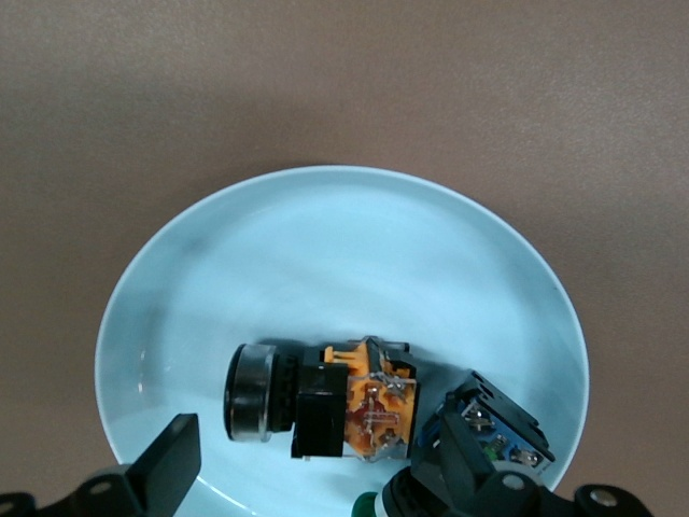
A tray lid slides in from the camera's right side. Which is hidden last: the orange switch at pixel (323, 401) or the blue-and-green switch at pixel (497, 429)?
the orange switch
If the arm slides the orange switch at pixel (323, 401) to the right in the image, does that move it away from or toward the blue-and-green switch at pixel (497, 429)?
toward
